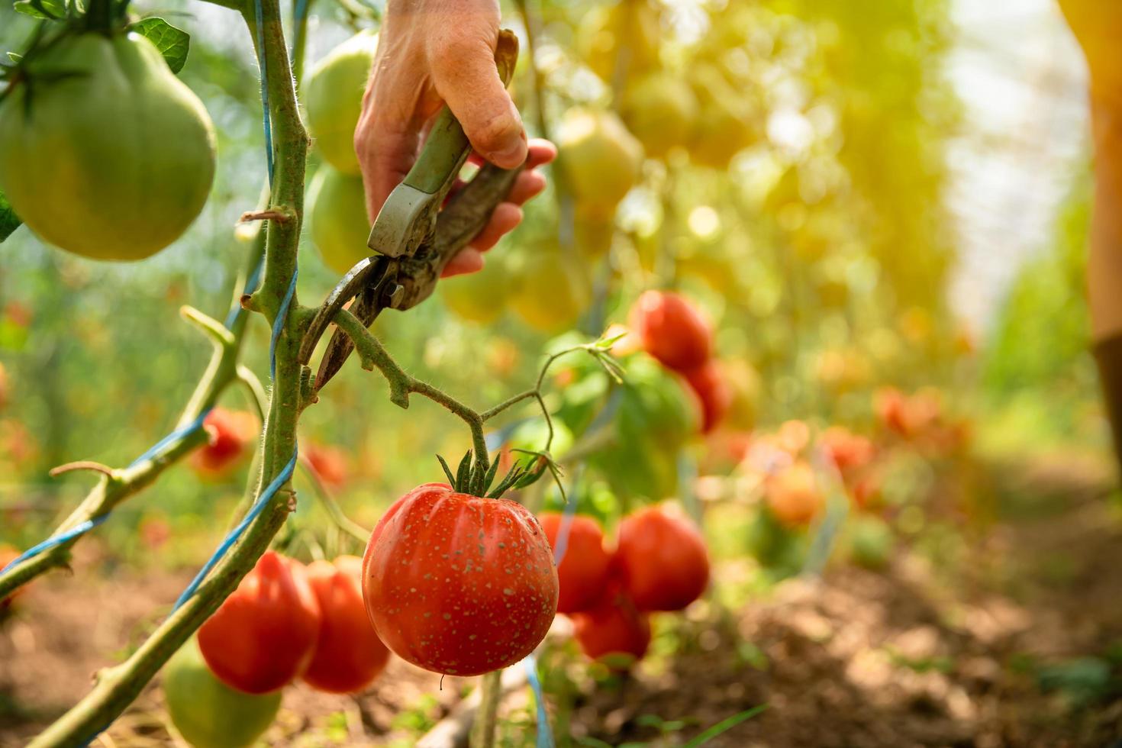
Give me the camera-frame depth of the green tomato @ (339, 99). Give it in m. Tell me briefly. Estimated at 0.734 metres.
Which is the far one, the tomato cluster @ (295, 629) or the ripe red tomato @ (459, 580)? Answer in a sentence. The tomato cluster, it's more distant.
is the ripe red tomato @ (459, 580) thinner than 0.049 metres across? No.
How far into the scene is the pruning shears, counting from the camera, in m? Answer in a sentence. It's about 0.548 metres away.
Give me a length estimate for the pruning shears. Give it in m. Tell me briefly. About 0.190 metres.
